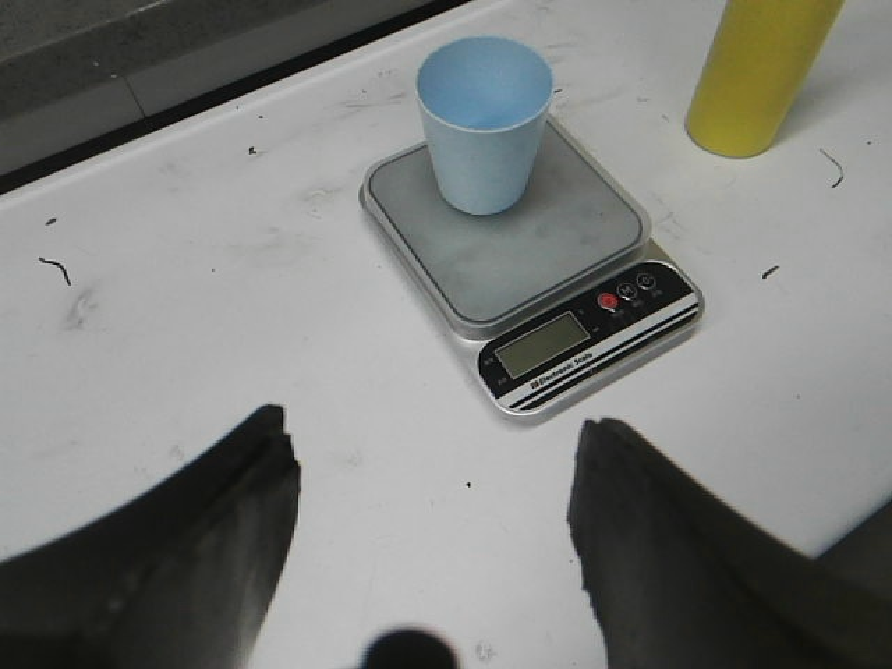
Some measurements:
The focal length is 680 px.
The cup at (484, 87) — how long is it? I need it in cm. Round it. Digits only.

10

To pick up the cup at (484, 87), how wide is it across? I need it in cm. Round it. Digits only.

6

How far does the yellow bottle at (767, 45) lie from the point of view of this shot? I need it in cm. Round it. Digits only.

42

